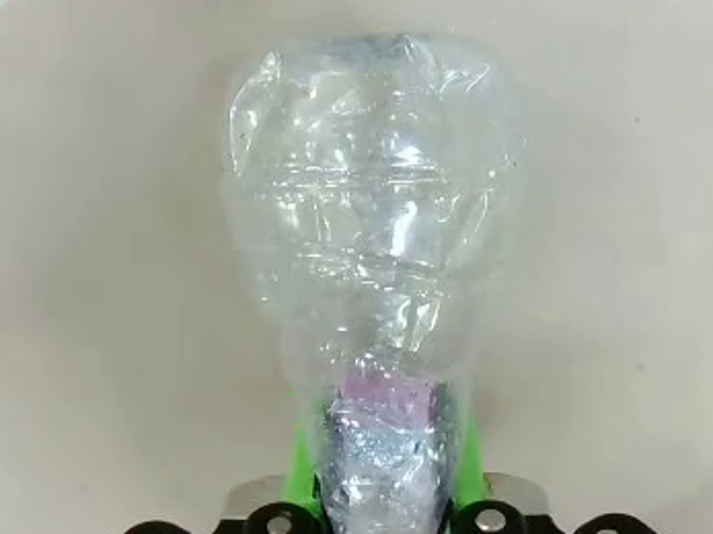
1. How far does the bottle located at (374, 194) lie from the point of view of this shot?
11.2 cm
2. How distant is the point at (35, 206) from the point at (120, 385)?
4.9 cm
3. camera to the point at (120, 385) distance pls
17.7 cm
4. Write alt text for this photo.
A crumpled transparent plastic item is held by a gripper with green fingers above a pale surface.
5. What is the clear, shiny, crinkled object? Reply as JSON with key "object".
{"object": "crumpled plastic bottle"}
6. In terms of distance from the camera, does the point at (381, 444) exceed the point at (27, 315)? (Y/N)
N
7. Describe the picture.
A gripper with black and bright green parts at the bottom edge holds a crinkled, see-through plastic item with a pinkish patch, against a plain beige background.
